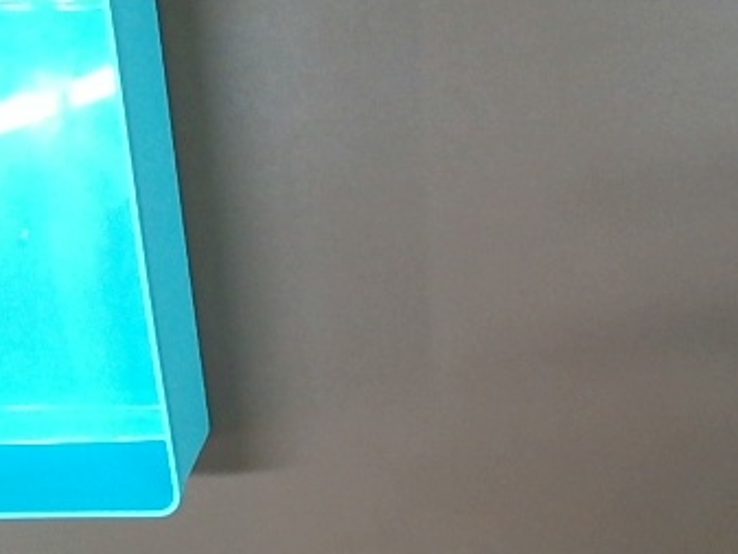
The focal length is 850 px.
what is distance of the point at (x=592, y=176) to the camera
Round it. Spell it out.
Fifty-four centimetres.
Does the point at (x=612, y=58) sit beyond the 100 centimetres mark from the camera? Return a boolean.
False
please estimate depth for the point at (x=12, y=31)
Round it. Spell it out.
Fifty-seven centimetres.
